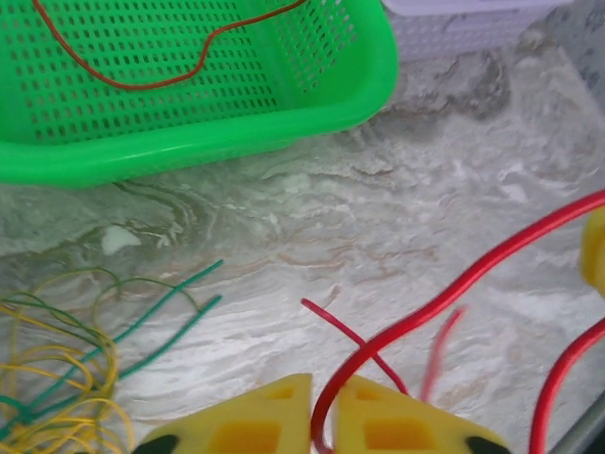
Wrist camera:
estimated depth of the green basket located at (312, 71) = 30.3 cm.
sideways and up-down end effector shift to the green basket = Left by 0.7 cm, up by 6.1 cm.
